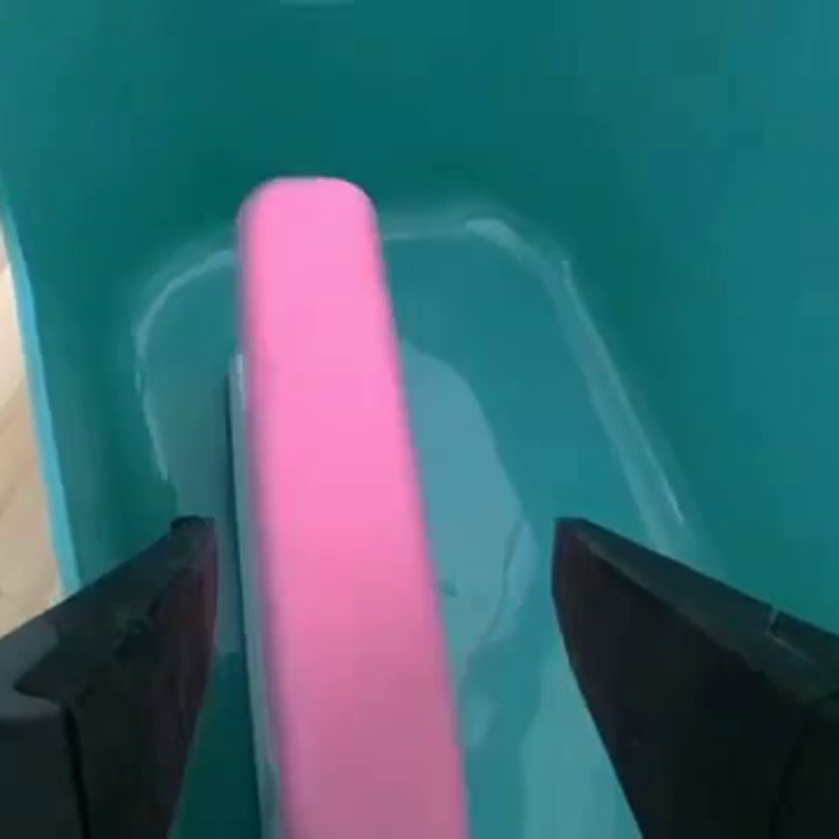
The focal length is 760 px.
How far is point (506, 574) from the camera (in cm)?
21.1
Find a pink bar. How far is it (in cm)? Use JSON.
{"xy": [355, 644], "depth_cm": 13.2}
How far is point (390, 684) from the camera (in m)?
0.133
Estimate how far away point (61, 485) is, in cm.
12.7
